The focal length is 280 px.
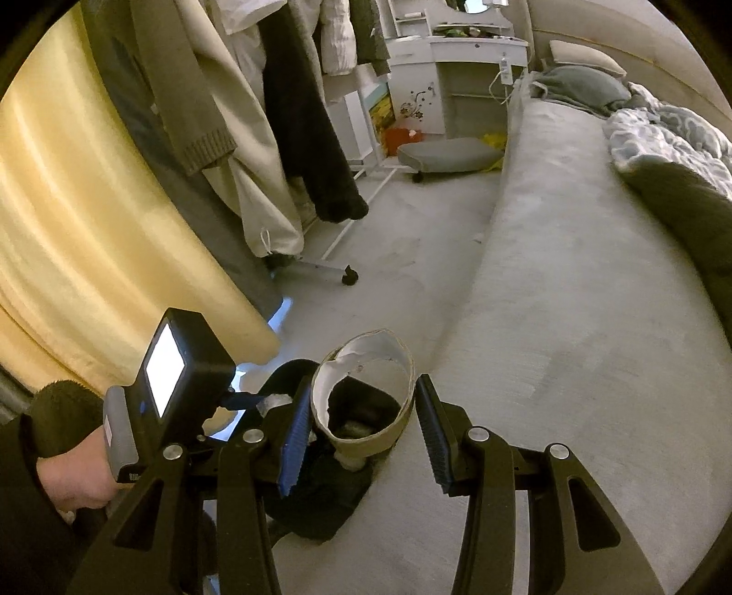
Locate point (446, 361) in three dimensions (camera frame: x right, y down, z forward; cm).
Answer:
(6.5, 4.2, 21.6)

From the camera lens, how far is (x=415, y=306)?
75.3cm

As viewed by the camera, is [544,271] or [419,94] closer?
[544,271]

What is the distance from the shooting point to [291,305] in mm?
863

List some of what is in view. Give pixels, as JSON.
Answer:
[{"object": "bent cardboard ring", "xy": [366, 389]}]

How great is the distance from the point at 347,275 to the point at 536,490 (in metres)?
0.793

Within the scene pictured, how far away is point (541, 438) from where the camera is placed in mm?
135

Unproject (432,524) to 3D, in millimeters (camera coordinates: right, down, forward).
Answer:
(39, 126, 125)

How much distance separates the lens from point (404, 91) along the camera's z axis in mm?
1177

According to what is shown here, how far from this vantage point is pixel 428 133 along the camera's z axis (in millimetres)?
1342

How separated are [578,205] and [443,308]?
19.34 inches

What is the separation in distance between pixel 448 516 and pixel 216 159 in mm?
475

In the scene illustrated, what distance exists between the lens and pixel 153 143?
0.363 meters

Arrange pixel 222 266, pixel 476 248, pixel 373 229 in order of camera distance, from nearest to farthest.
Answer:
pixel 222 266 < pixel 476 248 < pixel 373 229

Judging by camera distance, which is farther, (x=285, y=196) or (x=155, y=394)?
(x=285, y=196)

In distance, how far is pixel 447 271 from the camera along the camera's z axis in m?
0.801

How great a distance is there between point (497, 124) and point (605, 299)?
62.37 inches

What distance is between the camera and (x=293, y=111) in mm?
413
